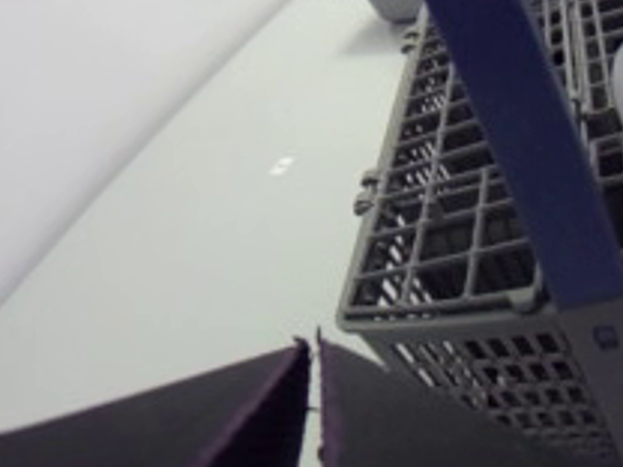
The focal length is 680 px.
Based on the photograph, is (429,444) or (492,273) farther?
(492,273)

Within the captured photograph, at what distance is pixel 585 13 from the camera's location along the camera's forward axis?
23.7 centimetres

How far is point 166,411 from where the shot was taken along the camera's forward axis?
2.91 inches

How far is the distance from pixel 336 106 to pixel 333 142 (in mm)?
55

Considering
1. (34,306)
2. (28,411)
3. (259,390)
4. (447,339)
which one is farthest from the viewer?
(34,306)

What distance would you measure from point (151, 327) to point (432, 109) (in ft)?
0.99

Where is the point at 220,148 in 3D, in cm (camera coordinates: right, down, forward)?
(-8.6, -7.9, 62.9)

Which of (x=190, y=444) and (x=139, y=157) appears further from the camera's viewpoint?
(x=139, y=157)

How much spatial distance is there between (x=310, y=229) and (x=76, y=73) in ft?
1.28

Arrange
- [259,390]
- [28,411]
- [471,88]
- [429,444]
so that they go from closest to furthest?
1. [429,444]
2. [259,390]
3. [471,88]
4. [28,411]

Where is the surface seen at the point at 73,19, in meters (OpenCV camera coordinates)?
(-0.261, -0.228, 0.680)

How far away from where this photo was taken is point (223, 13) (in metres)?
0.80

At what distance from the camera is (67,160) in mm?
702

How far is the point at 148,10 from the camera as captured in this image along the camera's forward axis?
28.96 inches

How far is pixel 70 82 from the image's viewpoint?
69.2cm

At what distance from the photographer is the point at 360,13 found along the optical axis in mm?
677

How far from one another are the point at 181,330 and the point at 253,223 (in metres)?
0.10

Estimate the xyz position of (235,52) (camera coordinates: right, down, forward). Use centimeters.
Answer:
(-9.6, -22.3, 81.7)

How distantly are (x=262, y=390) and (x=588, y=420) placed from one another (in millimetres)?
151

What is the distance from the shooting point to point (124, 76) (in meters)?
0.73

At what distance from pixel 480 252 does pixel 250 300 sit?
26.8 cm

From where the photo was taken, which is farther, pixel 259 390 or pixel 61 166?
pixel 61 166

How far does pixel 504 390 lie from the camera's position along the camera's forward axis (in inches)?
7.72
